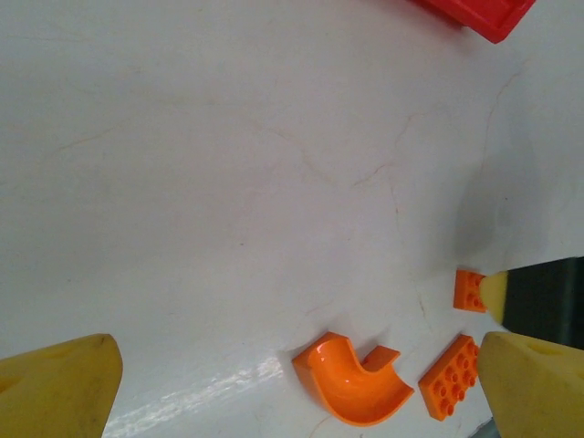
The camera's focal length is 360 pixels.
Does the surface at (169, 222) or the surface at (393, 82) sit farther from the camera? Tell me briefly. My answer is the surface at (393, 82).
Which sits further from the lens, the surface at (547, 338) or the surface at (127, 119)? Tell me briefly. The farther one is the surface at (547, 338).
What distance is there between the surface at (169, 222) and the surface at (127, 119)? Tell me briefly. Looks like 0.052 m.
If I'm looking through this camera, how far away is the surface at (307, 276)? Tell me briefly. Close to 0.216 m.
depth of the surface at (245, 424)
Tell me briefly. Its depth is about 0.189 m.
